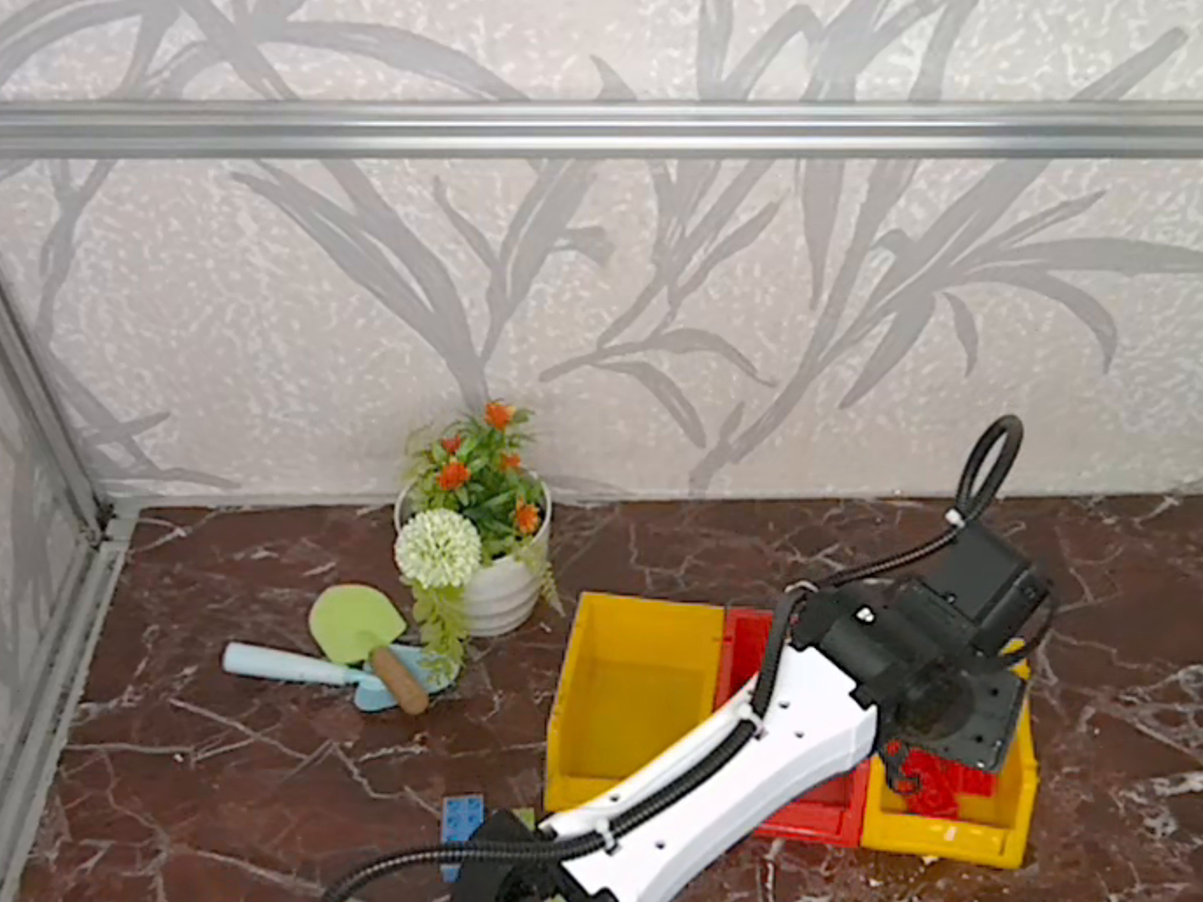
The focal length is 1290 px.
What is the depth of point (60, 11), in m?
0.910
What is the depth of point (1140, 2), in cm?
91.4
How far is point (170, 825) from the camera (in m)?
1.017
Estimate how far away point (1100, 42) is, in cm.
93.9
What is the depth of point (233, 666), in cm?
109.4
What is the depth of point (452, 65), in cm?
94.4
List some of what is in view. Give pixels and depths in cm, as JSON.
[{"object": "potted plant orange flowers", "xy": [473, 533], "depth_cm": 101.0}, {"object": "green toy shovel", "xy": [352, 626], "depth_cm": 113.9}]
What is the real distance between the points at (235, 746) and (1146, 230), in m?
0.859
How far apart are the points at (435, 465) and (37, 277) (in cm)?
37.4
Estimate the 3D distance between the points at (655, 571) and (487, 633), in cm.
16.8
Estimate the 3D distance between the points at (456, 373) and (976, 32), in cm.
51.3
